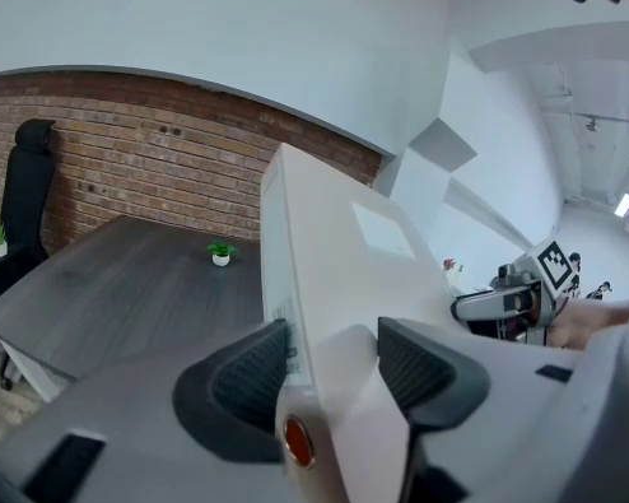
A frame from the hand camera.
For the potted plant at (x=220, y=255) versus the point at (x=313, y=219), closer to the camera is the point at (x=313, y=219).
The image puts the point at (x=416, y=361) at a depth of 64 millimeters.
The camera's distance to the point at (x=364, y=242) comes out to 137 millimeters.
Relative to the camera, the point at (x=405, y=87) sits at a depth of 717 millimeters.
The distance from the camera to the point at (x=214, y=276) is 636 millimeters.
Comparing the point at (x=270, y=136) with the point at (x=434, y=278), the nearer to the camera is the point at (x=434, y=278).
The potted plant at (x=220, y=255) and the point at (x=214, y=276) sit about 86 millimeters from each other.
